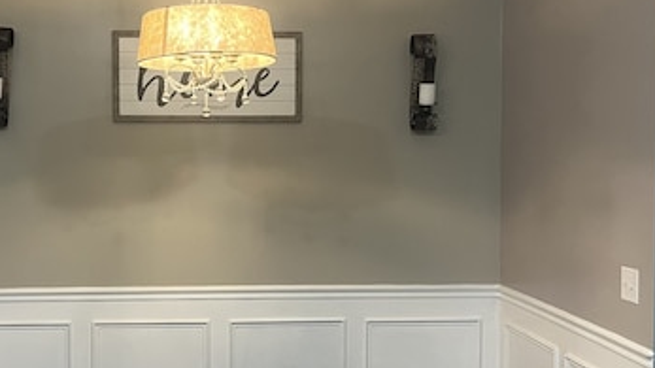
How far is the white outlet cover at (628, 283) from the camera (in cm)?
291.0
